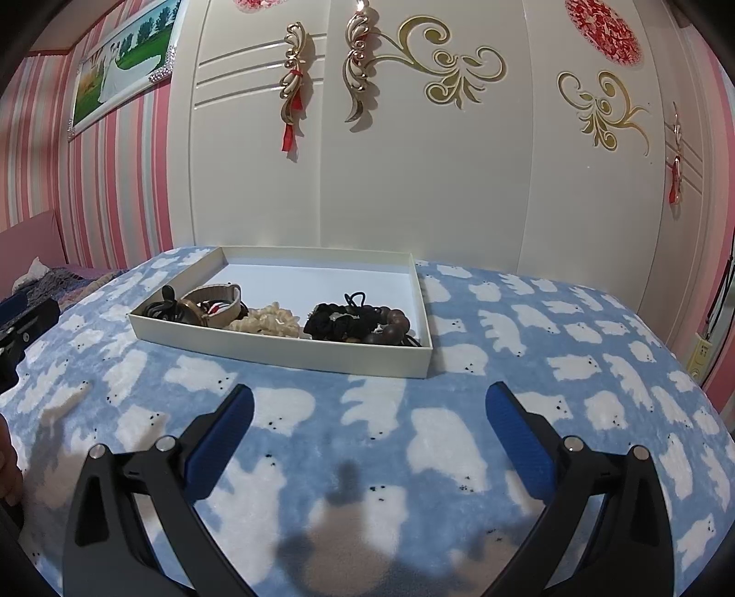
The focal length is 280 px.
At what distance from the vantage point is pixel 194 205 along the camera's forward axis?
52.4 centimetres

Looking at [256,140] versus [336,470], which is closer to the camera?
[336,470]

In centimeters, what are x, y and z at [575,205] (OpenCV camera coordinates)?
(42.2, -19.5, 43.6)

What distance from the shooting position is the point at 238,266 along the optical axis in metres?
0.443

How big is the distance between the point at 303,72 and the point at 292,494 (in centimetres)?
60.0

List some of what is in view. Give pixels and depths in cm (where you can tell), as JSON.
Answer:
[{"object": "dark bead bracelet", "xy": [395, 323]}, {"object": "cream scrunchie", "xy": [268, 321], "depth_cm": 24.7}, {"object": "wall socket", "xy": [701, 356]}, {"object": "shallow white tray", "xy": [284, 356], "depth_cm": 23.4}, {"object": "beige strap", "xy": [215, 295], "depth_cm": 29.6}, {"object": "black hair tie", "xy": [337, 316]}]

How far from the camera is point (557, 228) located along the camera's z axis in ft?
1.525

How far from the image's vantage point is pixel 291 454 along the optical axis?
0.160m

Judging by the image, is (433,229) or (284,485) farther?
(433,229)

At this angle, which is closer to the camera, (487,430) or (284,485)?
(284,485)

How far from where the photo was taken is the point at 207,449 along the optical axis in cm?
6.6

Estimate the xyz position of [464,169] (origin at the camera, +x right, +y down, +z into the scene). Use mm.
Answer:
(173, -237, 445)

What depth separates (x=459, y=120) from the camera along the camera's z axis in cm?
40.7

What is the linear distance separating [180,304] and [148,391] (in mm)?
97

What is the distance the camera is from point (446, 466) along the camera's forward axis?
15.7 centimetres

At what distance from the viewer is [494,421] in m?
0.096

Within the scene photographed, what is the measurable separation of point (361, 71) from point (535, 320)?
479 millimetres

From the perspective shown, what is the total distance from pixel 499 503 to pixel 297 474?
127 mm
